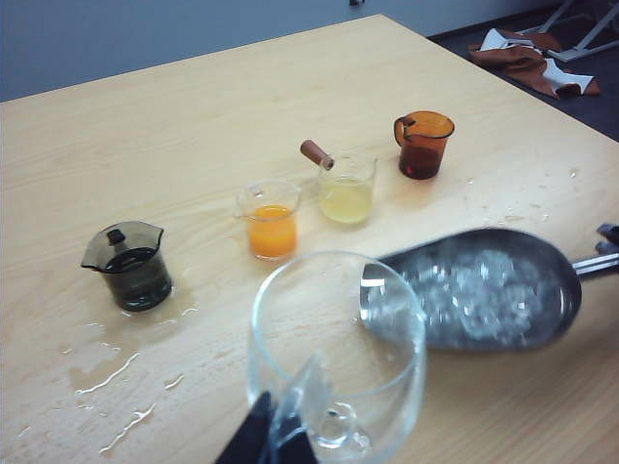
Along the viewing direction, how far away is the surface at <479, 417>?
About 0.332 m
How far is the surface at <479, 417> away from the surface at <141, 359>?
About 0.268 m
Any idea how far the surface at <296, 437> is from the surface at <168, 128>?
About 0.580 m
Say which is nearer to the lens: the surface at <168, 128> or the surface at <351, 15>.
The surface at <168, 128>
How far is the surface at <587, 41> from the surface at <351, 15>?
About 1.635 m
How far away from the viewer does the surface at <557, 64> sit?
About 2.645 m
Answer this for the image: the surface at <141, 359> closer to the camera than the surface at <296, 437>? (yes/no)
No
